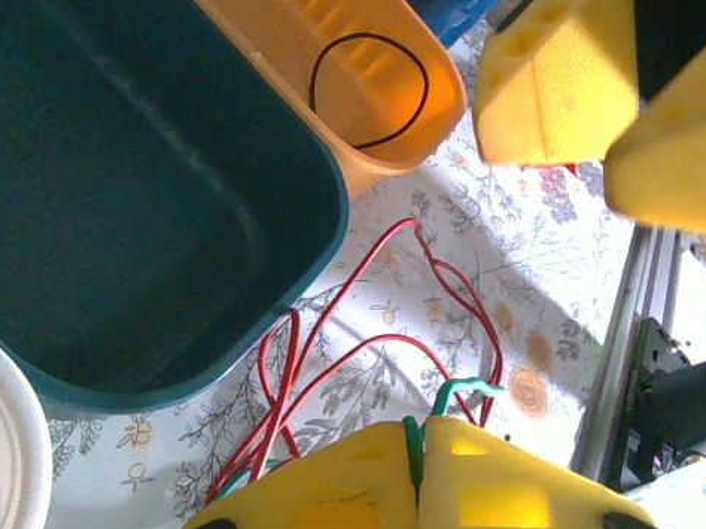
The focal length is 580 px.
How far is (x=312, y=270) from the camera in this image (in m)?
0.24

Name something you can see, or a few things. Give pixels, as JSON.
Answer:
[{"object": "green cable", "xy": [443, 398]}]

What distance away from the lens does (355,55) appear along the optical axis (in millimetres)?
411

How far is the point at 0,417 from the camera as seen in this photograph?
16.6 centimetres

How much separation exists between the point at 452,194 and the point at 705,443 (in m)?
0.26

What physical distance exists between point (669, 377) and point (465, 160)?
232 millimetres

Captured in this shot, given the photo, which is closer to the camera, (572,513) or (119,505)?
(572,513)

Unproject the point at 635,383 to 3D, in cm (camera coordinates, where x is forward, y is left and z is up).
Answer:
(44.6, -22.5, -9.5)

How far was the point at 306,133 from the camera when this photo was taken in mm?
272

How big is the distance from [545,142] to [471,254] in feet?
0.89

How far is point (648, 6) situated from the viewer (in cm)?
14.6

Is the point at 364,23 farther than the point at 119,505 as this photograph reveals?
Yes

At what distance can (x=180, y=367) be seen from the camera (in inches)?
9.81

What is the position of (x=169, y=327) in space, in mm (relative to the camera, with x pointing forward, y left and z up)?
(263, 80, -27)

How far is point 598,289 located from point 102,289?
0.40m

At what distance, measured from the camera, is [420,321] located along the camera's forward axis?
357mm

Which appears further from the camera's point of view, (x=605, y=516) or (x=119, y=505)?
(x=119, y=505)

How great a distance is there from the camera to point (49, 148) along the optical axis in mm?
266
